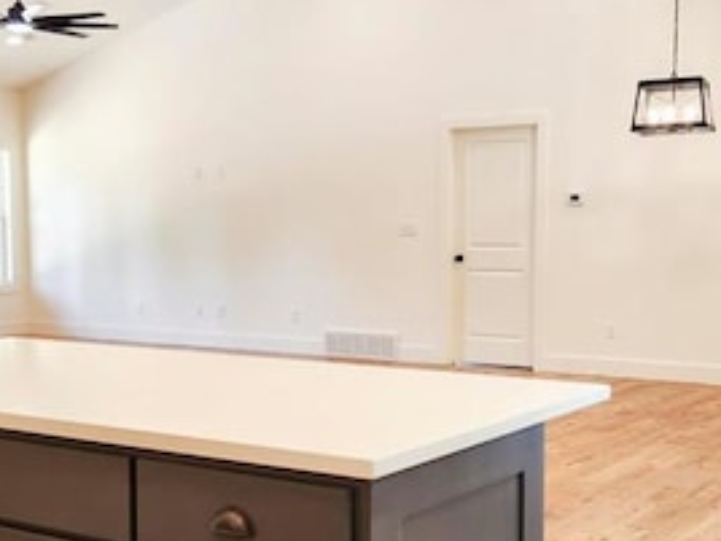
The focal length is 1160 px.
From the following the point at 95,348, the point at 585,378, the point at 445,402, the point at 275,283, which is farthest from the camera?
the point at 275,283

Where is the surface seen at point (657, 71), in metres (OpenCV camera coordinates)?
(2.10, -1.41, 8.49)

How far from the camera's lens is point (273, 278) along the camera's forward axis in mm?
10523

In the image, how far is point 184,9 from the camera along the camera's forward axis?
10849mm

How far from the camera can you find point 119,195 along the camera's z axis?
11.5m

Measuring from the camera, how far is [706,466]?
5.68 meters

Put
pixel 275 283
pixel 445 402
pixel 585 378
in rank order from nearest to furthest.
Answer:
pixel 445 402 < pixel 585 378 < pixel 275 283

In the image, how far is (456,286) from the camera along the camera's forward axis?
9525 millimetres

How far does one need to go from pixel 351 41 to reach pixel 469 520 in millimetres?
8387

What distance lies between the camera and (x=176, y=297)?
11.2 meters

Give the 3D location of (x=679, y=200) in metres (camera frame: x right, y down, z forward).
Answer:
(2.25, -0.49, 8.43)

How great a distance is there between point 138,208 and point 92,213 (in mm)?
653

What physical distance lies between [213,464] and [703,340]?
720cm

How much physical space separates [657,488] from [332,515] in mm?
3930

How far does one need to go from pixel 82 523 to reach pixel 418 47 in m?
8.06

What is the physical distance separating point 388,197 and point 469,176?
75 cm

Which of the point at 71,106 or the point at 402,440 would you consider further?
the point at 71,106

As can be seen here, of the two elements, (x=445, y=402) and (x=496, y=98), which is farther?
(x=496, y=98)

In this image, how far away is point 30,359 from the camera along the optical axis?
2686 millimetres

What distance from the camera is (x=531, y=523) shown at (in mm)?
2035

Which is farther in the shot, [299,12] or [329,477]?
[299,12]

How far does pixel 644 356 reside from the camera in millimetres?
8636

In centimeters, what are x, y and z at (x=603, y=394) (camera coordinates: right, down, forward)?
(43, 22, 210)
